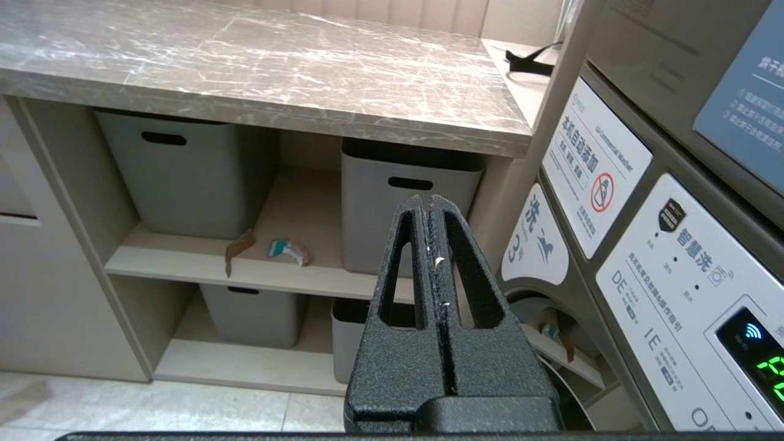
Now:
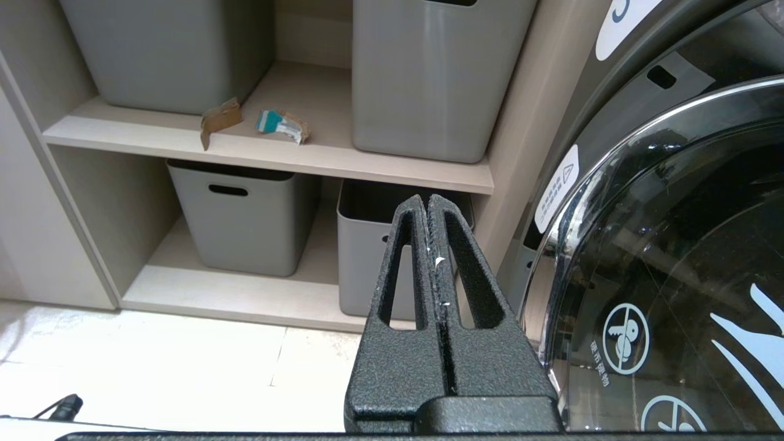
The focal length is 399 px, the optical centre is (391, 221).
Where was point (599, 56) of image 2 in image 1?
[501, 275]
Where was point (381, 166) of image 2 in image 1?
[365, 286]
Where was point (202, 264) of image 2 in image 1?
[218, 338]
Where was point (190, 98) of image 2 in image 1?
[215, 229]
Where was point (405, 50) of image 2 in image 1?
[381, 214]
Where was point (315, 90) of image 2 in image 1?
[313, 204]
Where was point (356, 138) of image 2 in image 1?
[345, 263]
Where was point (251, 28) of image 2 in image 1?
[262, 163]
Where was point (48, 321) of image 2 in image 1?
[94, 392]
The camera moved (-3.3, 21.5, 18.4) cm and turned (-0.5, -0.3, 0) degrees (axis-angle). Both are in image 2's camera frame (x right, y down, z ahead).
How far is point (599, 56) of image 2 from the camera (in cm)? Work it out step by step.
Same point in image 1: (501, 275)
Lens distortion: small
Without the rotation = (501, 275) rotated by (0.5, 0.3, 0) degrees = (503, 272)
Parallax in y = 272 - 56 = 216 px
Pixels from centre = 272 - 221 = 51 px
Depth = (focal length · move down - pixels from centre · move ahead) / parallax = (399 · 21.5 - 51 · 18.4) / 216 = (8578.5 - 938.4) / 216 = 7640.1 / 216 = 35.4 cm
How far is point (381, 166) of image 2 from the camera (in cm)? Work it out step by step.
Same point in image 1: (365, 286)
Lens distortion: small
Without the rotation = (365, 286) rotated by (0.5, 0.3, 0) degrees = (367, 282)
Parallax in y = 282 - 166 = 116 px
Pixels from centre = 282 - 221 = 61 px
Depth = (focal length · move down - pixels from centre · move ahead) / parallax = (399 · 21.5 - 61 · 18.4) / 116 = (8578.5 - 1122.4) / 116 = 7456.1 / 116 = 64.3 cm
